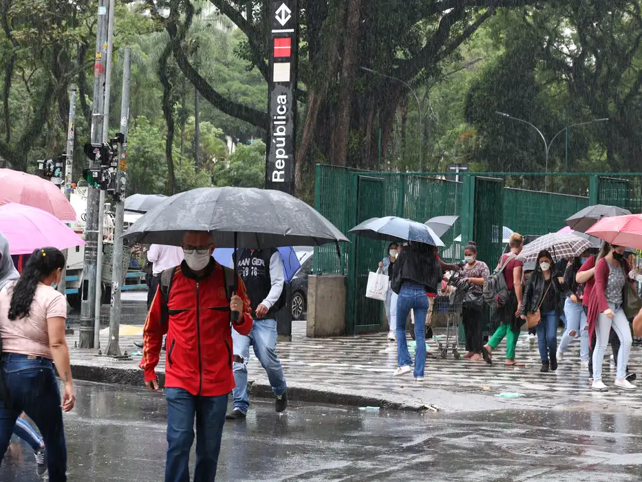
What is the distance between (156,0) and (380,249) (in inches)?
754

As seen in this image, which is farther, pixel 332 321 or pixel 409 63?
pixel 409 63

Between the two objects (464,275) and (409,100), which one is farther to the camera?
(409,100)

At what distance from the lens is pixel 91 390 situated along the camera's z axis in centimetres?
1202

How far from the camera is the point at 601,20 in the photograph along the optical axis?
127ft

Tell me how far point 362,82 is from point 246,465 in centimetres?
2524

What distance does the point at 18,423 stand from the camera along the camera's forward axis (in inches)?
291

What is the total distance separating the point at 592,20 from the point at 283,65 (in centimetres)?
1997

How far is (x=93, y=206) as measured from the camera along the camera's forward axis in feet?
51.4

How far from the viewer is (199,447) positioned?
5965 mm

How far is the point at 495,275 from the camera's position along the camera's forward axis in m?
14.3

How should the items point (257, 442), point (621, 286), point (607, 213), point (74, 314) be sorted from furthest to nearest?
point (74, 314), point (607, 213), point (621, 286), point (257, 442)

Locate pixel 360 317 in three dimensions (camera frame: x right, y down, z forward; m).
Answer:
(0.68, 1.32, 19.07)

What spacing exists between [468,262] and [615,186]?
9.46 feet

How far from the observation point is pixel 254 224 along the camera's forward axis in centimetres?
606

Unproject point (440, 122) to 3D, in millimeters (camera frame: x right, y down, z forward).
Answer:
(6152, -6135, 57013)

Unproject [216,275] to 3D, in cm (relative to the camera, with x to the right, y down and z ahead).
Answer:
(-58, 19, 615)

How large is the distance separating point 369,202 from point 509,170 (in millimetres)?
27115

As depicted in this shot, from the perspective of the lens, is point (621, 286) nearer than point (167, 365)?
No

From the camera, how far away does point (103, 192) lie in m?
15.1

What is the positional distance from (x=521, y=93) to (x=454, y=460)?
37369 mm

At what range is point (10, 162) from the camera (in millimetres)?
36595

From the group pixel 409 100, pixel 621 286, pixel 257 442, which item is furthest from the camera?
pixel 409 100
